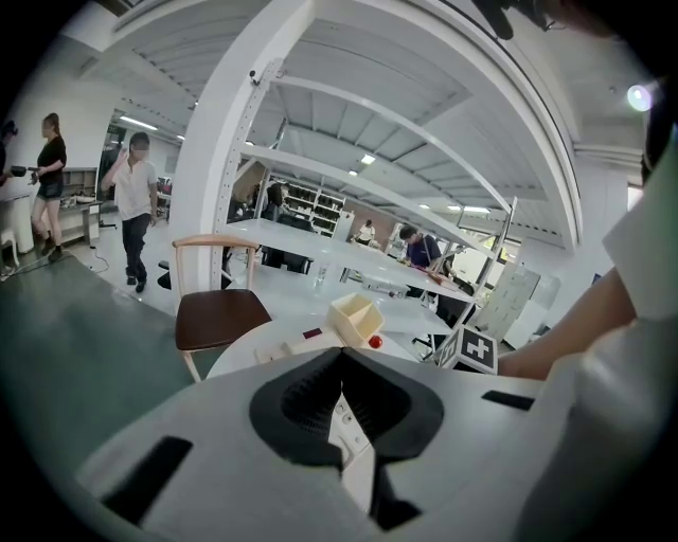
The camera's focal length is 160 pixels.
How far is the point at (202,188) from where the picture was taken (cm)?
54.3 centimeters
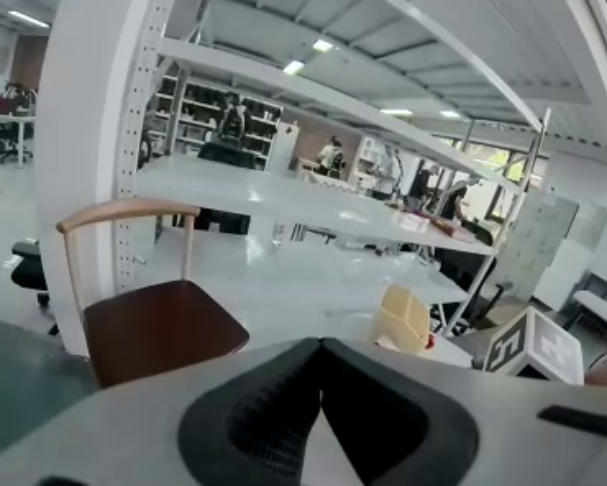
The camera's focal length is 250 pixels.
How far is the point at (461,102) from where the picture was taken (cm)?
133.7 centimeters
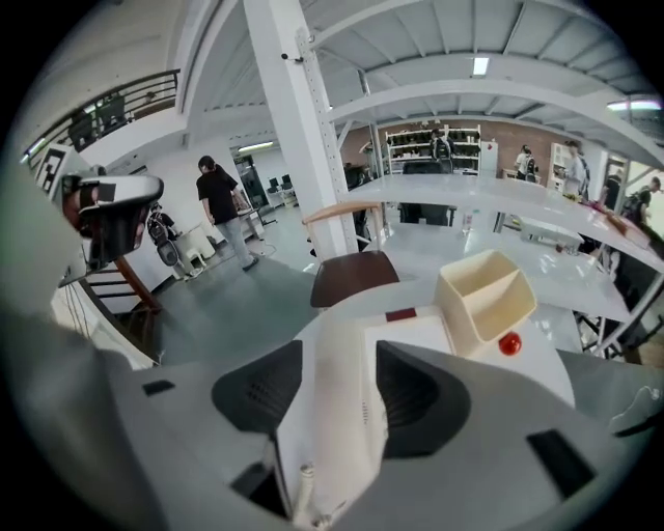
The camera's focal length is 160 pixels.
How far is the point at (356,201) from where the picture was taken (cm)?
77.2 centimeters
